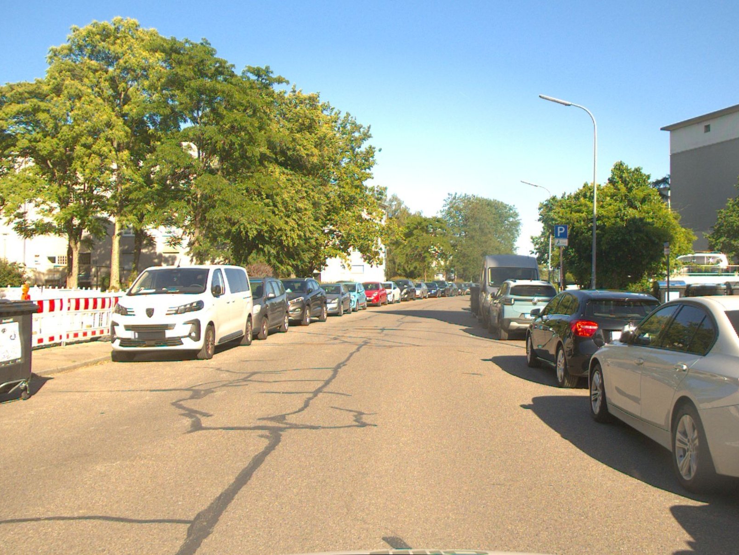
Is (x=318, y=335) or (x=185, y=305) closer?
(x=185, y=305)

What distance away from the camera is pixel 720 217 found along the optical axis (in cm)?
5968

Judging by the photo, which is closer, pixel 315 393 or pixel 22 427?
pixel 22 427

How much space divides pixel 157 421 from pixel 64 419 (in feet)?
4.01

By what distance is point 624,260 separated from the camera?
3391cm

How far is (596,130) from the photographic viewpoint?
103 feet

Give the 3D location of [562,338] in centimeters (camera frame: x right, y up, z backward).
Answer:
(297, -90, -1138)

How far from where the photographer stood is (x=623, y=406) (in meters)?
7.60

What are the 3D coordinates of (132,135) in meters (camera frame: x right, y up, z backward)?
(-13.39, 7.63, -42.50)

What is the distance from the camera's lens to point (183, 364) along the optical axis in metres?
14.2

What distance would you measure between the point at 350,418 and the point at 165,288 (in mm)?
8259

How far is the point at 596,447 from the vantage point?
695 centimetres

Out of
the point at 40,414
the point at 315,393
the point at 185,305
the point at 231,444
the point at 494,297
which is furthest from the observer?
the point at 494,297

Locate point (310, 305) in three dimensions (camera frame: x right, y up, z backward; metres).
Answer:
(-2.12, -0.97, -26.84)

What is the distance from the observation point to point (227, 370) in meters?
13.0

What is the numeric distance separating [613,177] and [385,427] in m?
29.7

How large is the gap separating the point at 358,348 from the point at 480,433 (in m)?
9.22

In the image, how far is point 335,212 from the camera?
6429 cm

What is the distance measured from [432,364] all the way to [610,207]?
70.1 ft

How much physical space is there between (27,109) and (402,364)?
35089mm

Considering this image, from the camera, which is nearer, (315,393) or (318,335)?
(315,393)

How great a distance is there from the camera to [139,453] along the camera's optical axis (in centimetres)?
663

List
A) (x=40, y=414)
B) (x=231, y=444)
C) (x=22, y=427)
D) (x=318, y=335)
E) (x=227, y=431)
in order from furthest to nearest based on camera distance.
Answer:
(x=318, y=335)
(x=40, y=414)
(x=22, y=427)
(x=227, y=431)
(x=231, y=444)
